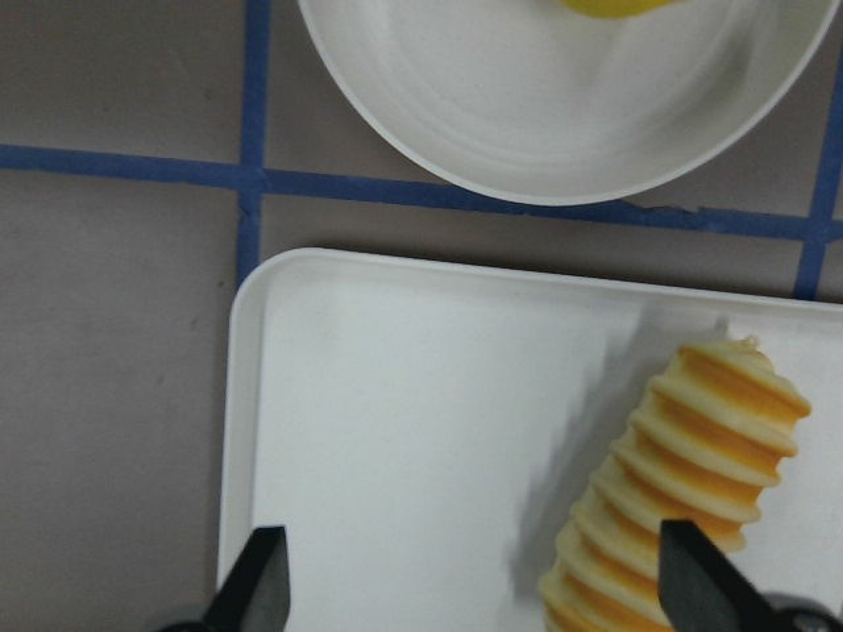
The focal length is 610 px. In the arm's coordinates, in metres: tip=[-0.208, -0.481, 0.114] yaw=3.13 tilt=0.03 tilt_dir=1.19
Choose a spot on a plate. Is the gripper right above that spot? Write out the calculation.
Plate: pixel (531, 102)
Where the gripper would land: (454, 407)
Error right in the image ~ 0.033 m
Error up in the image ~ 0.129 m
Image right, in the arm's axes = (cos(yaw), sin(yaw)) = (cos(3.13), sin(3.13)) = (-1.000, 0.012)
Image up, in the arm's axes = (-sin(yaw), cos(yaw)) = (-0.012, -1.000)
Move = error right * image right + error up * image up = 0.033 * (-1.000, 0.012) + 0.129 * (-0.012, -1.000) = (-0.035, -0.129) m
New position = tip + move = (-0.208, -0.481) + (-0.035, -0.129) = (-0.243, -0.610) m
Length of the move = sqrt((-0.035)**2 + (-0.129)**2) = 0.134 m
Lined up (within 0.02 m)? 0.134 >= 0.02, so no
